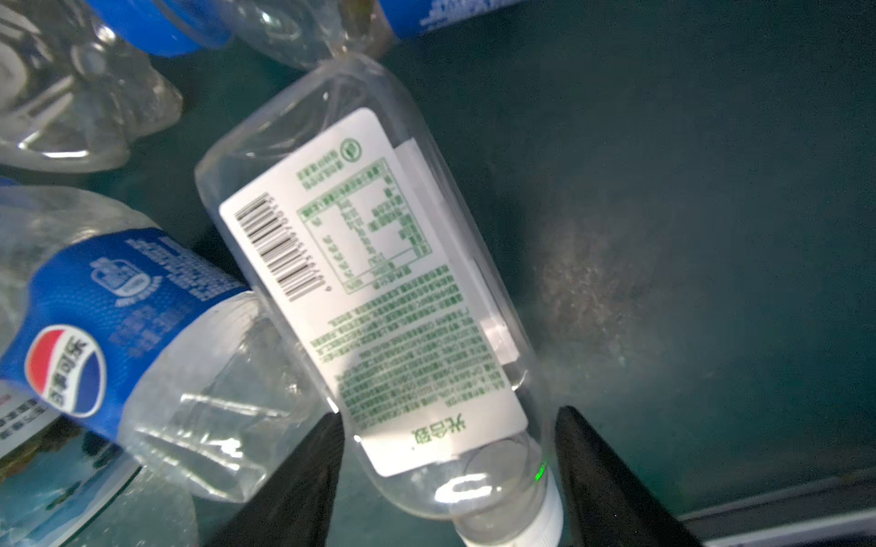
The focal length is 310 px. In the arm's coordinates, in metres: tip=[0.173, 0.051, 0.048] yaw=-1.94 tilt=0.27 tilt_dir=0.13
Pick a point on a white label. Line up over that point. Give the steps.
White label: at (375, 286)
Going straight down, the gripper lands at: (436, 426)
Gap right in the picture ≈ -0.014 m
Gap up in the picture ≈ 0.045 m
Picture right, in the arm's axes = (cos(yaw), sin(yaw)) = (cos(-1.94), sin(-1.94)) = (-0.361, -0.933)
Picture up, in the arm's axes = (-sin(yaw), cos(yaw)) = (0.933, -0.361)
Move = gap right × picture right + gap up × picture up = -0.014 × (-0.361, -0.933) + 0.045 × (0.933, -0.361) = (0.047, -0.003) m
Target = tip + move = (0.173, 0.051) + (0.047, -0.003) = (0.220, 0.048) m
Distance to move = √(0.047² + (-0.003)²) = 0.047 m
Lined up to begin with (within 0.02 m)? 0.047 ≥ 0.02, so no
